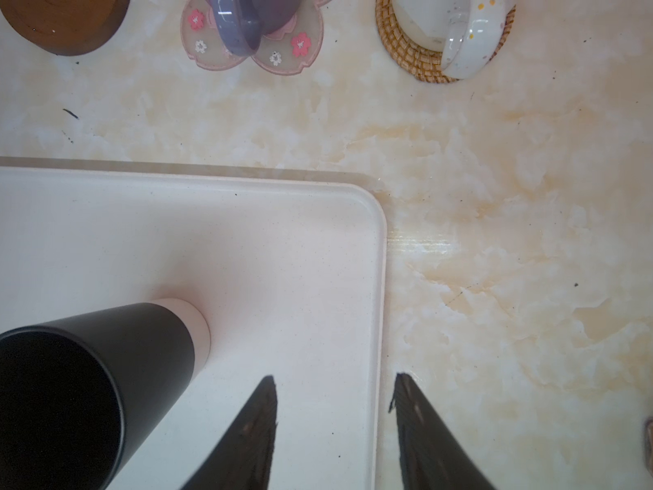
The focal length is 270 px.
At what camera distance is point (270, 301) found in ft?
0.76

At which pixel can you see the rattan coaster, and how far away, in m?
(409, 54), 0.212 m

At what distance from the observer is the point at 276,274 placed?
23.0 cm

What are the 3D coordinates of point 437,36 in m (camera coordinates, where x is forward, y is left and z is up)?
(0.181, -0.075, 0.132)

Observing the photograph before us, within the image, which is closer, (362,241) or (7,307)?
(362,241)

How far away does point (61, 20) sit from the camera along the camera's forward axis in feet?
0.75

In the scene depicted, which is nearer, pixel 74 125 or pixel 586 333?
pixel 586 333

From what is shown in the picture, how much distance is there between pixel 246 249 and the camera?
23.1 cm

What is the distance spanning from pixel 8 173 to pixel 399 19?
348mm

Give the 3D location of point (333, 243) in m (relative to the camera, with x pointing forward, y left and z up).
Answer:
(0.226, -0.006, 0.001)

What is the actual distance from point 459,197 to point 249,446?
214 mm

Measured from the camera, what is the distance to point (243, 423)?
76mm

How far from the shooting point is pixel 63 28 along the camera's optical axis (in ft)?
0.75

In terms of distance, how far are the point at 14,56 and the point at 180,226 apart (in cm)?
20.6

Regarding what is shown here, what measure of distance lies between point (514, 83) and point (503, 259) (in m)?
0.13

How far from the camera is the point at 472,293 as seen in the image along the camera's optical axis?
0.727 ft

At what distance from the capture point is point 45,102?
9.53 inches
